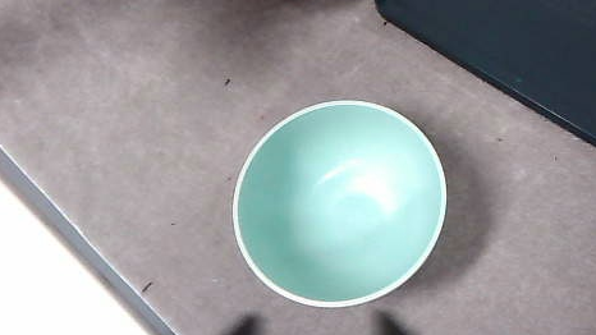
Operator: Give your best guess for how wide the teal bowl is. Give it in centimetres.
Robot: ~12.2 cm.
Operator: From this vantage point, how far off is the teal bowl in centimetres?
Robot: ~37.5 cm.
